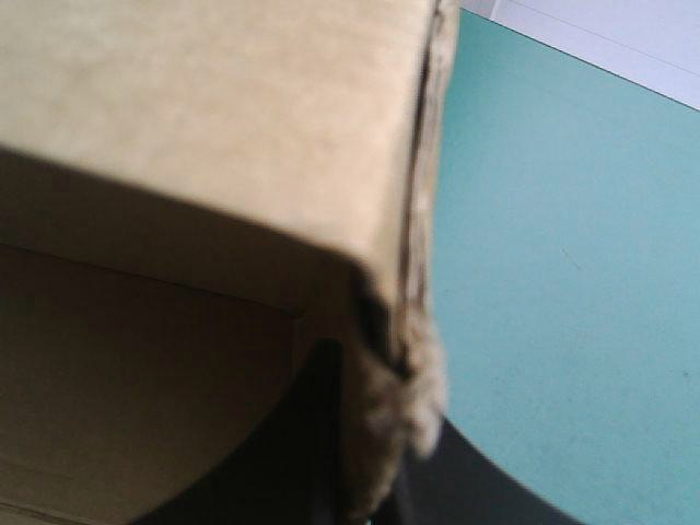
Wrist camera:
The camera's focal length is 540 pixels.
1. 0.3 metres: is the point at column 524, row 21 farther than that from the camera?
yes
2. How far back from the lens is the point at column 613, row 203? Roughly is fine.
~0.31 metres
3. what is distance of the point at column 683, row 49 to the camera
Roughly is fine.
~0.41 metres
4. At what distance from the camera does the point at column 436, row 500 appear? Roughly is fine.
~0.06 metres
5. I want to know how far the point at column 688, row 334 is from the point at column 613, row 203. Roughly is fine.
~0.08 metres
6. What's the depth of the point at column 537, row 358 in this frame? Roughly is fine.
~0.25 metres
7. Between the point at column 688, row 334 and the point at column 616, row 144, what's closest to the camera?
the point at column 688, row 334
